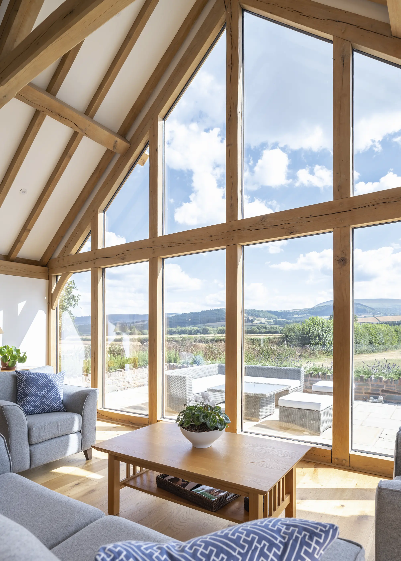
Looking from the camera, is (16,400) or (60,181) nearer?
(16,400)

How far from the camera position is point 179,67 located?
4723mm

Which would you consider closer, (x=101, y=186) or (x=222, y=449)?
(x=222, y=449)

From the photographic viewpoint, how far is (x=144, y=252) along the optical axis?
490cm

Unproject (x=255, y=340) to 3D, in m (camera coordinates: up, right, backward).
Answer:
(-0.62, 0.57, -4.04)

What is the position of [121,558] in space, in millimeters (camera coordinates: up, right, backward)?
(-566, -160, -791)

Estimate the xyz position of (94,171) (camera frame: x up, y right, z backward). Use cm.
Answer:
(158, -153, -560)

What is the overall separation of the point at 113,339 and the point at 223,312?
190 cm

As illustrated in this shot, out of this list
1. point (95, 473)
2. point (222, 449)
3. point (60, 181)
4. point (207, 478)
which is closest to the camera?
point (207, 478)

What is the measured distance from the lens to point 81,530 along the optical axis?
5.19 ft

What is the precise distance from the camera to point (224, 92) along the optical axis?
4.43 metres

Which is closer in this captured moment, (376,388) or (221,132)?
(376,388)

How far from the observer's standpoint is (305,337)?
3.73 metres

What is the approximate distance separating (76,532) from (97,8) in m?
2.94

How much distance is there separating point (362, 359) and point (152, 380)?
2.47 metres

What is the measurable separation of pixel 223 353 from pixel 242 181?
6.19ft

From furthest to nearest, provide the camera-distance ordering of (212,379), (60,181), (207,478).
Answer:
(60,181) > (212,379) > (207,478)

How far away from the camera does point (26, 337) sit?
6.00m

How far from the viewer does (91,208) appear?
5.71 metres

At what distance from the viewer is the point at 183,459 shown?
236 centimetres

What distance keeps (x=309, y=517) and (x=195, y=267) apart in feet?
9.06

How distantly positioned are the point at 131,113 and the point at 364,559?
522 cm

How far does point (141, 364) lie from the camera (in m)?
4.98
